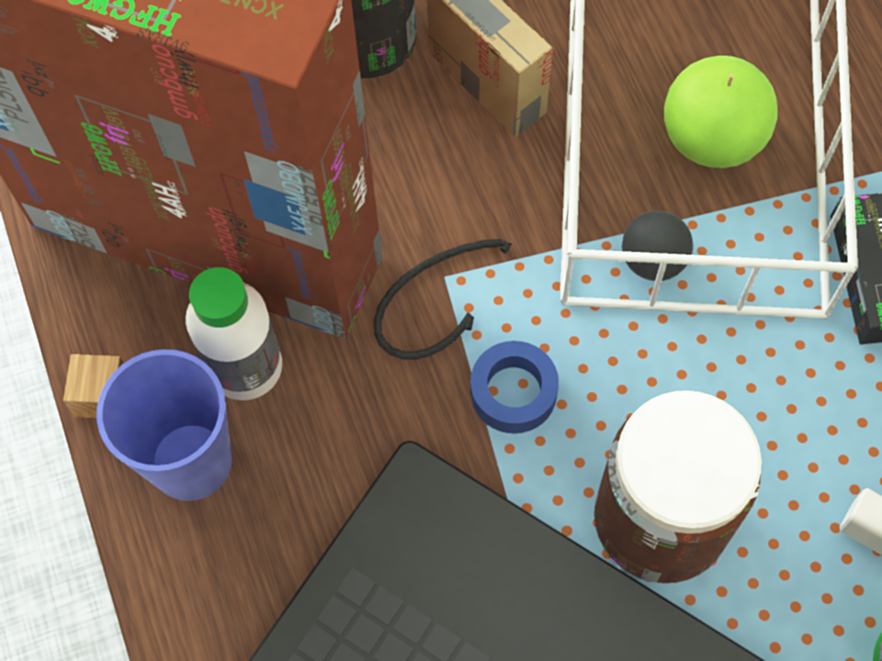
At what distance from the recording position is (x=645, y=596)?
2.716 feet

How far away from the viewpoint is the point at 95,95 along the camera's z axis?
2.363 feet

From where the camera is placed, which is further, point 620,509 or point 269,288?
point 269,288

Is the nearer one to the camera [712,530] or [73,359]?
[712,530]

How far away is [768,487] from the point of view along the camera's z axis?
862mm

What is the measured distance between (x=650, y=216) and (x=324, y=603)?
29.7 centimetres

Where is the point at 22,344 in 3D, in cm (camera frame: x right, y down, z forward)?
(-48.2, 1.6, 171.0)

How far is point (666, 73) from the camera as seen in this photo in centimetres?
97.0

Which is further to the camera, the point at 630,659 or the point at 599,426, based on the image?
the point at 599,426

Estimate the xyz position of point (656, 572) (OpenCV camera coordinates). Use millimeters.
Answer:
(118, 133, 814)

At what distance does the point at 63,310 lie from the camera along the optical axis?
912 millimetres

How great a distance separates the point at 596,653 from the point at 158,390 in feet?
0.930

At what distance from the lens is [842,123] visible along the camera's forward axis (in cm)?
87.2

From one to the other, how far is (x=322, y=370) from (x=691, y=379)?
22.1 cm

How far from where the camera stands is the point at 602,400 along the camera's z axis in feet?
2.900

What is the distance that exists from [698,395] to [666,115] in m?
0.229

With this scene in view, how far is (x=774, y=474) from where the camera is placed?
2.838 ft
